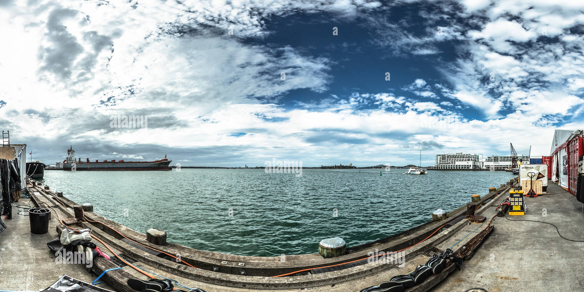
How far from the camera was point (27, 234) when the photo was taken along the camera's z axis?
9.97 meters

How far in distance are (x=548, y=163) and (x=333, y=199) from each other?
699 inches

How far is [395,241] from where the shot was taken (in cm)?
1309

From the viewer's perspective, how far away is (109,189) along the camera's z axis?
55.9 metres

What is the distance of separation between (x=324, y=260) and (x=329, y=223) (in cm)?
1108

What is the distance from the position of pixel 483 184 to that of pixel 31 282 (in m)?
74.9

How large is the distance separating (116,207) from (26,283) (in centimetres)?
2785

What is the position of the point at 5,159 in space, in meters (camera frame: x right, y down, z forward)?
(-10.51, 0.55, 12.81)

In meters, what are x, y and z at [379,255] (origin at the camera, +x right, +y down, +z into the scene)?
(2.37, 3.05, 9.67)

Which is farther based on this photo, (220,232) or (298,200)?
(298,200)

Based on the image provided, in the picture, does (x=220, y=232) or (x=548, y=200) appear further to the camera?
(x=220, y=232)

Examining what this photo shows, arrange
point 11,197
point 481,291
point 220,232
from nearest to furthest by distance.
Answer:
point 481,291
point 11,197
point 220,232

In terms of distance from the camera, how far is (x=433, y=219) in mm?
16135

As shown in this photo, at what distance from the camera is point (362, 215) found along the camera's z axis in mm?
24082

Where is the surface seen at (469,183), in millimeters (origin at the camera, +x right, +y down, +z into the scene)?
(35399, 7817, 72265)

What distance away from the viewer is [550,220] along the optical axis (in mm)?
11432

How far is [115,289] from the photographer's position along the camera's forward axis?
6695 millimetres

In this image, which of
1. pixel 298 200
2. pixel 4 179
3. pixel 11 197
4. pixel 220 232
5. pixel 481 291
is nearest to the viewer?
pixel 481 291

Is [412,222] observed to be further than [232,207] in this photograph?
No

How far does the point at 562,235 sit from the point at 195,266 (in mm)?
9760

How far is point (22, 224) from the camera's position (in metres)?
11.4

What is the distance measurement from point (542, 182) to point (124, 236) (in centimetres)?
1970

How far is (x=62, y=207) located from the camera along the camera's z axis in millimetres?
19271
